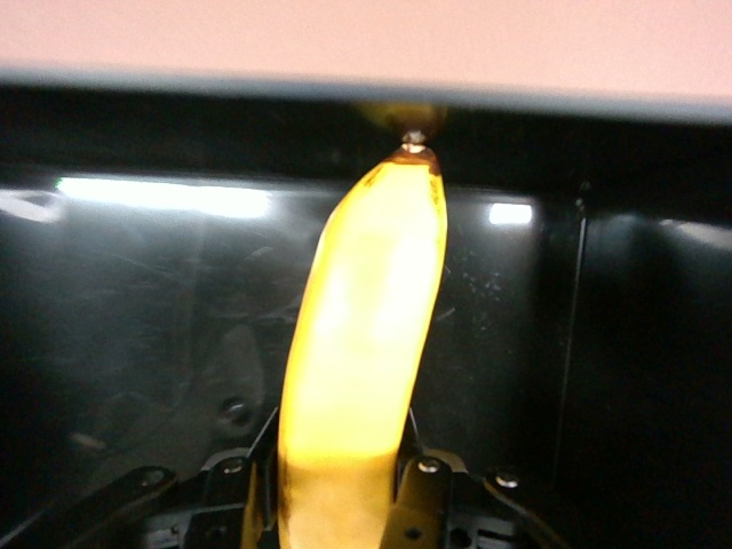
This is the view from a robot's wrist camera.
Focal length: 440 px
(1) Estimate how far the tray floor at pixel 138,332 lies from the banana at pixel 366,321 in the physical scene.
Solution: 14.1 centimeters
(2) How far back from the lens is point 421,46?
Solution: 18.5 centimeters
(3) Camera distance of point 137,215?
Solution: 19.7 centimeters
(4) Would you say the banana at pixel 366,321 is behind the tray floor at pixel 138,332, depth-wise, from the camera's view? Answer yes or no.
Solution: No
